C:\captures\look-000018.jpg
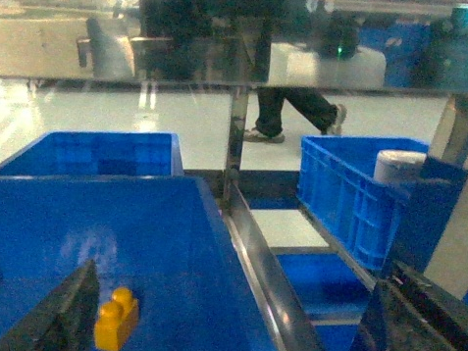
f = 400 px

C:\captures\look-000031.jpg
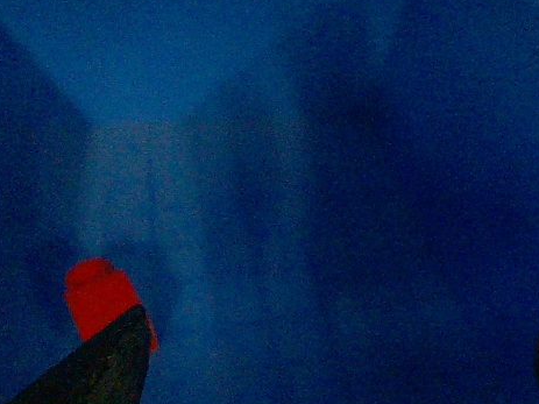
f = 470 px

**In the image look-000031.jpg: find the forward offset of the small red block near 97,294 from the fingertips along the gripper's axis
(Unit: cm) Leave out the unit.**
10.6

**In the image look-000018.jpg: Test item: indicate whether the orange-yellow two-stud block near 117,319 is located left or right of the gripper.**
left

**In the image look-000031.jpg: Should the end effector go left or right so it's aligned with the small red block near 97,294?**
left

